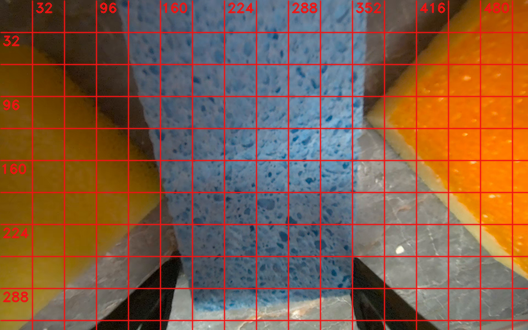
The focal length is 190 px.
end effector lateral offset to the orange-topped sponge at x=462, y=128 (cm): 6.8 to the right
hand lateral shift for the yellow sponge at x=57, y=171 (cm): 5.9 to the left
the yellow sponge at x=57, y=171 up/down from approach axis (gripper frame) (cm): 6.2 up
